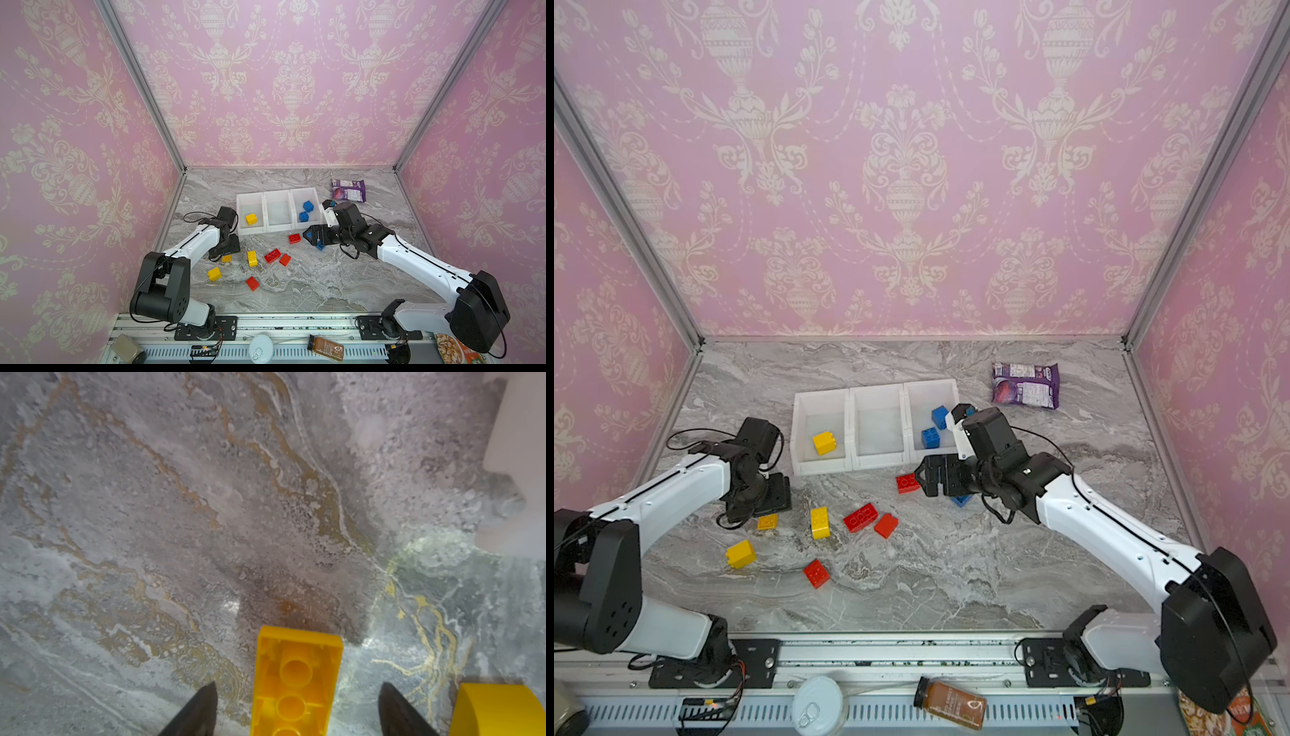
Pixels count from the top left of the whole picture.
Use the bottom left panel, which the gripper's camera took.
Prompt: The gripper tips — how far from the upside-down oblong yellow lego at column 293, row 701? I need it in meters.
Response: The upside-down oblong yellow lego at column 293, row 701 lies roughly 0.008 m from the fingertips.

